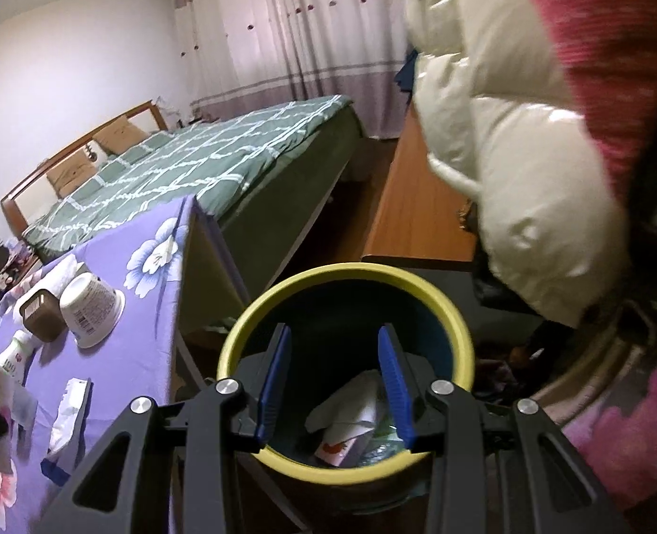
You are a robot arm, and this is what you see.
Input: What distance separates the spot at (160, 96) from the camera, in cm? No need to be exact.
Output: Roughly 235 cm
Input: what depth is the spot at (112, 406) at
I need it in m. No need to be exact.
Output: Roughly 0.18 m
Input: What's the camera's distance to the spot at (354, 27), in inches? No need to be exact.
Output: Roughly 76 in
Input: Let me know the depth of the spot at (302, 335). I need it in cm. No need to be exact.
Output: Roughly 36 cm
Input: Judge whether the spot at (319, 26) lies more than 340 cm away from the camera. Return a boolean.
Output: False
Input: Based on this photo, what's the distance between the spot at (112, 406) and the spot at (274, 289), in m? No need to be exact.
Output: Roughly 0.22 m
